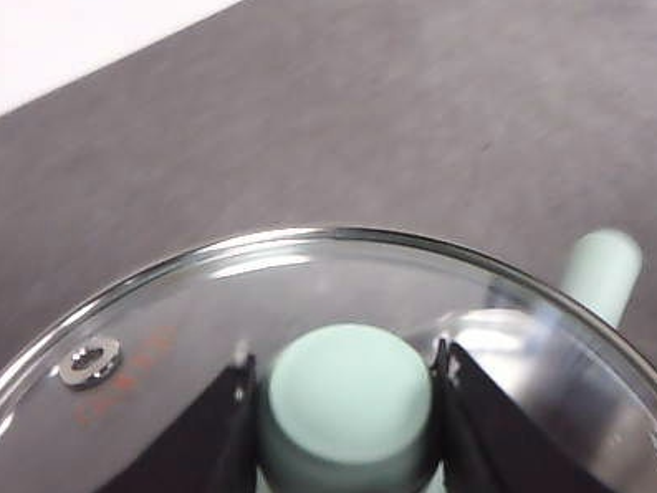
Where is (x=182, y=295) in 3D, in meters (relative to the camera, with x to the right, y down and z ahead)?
(-0.035, 0.012, 0.184)

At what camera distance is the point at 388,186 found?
547 mm

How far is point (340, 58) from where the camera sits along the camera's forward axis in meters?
0.644

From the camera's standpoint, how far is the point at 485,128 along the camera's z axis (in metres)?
0.594

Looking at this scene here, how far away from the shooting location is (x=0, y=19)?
1.761 ft

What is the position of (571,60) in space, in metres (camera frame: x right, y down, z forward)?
(0.218, -0.167, 0.659)

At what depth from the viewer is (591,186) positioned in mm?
558

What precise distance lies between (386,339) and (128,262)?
1.283 feet

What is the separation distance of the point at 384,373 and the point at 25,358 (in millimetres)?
91

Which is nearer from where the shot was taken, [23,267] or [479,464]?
[479,464]

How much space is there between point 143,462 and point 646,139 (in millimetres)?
586

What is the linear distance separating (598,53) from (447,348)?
624mm

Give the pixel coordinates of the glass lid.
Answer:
(138, 378)

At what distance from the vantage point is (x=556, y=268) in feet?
1.657

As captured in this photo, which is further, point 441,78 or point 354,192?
point 441,78

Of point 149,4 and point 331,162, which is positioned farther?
point 149,4

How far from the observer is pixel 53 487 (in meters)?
0.156

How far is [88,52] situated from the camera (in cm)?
60.9
